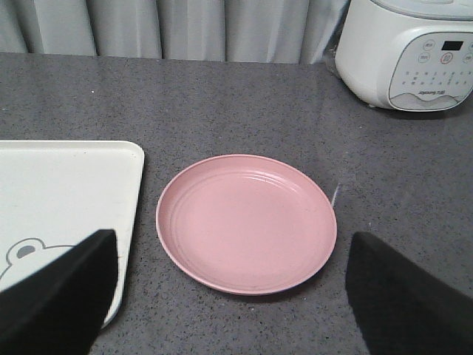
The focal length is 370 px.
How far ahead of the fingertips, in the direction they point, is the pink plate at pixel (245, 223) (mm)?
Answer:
The approach depth from the fingertips to the pink plate at pixel (245, 223) is about 269 millimetres.
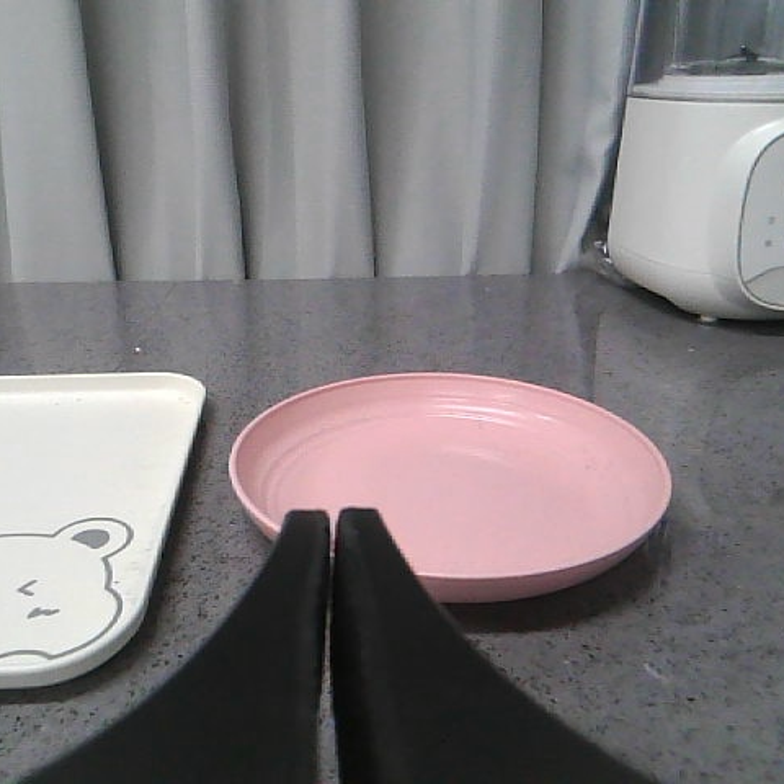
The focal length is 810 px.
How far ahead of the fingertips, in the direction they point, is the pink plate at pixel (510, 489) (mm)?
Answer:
The approach depth from the fingertips to the pink plate at pixel (510, 489) is about 240 millimetres.
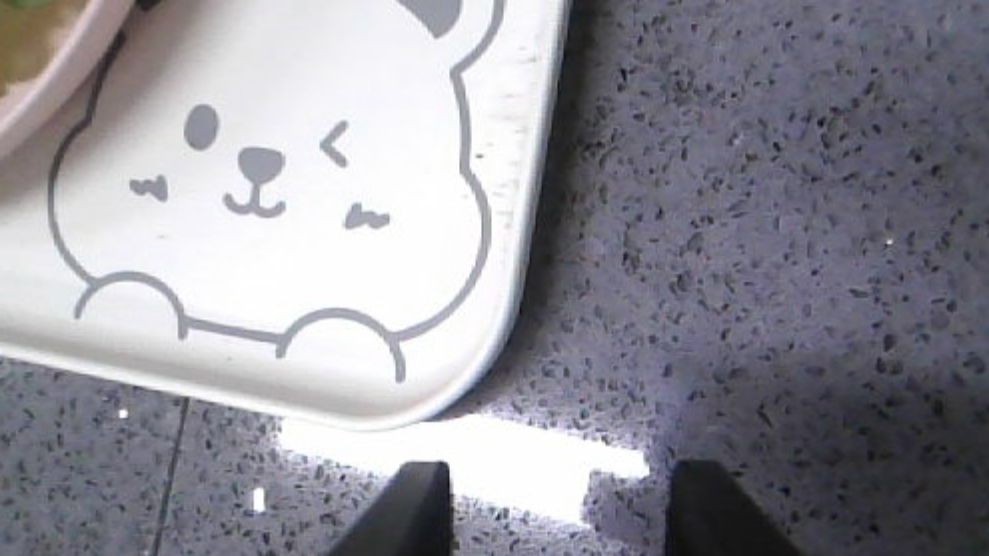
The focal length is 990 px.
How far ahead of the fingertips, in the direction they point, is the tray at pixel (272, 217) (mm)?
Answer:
The approach depth from the fingertips to the tray at pixel (272, 217) is about 117 millimetres.
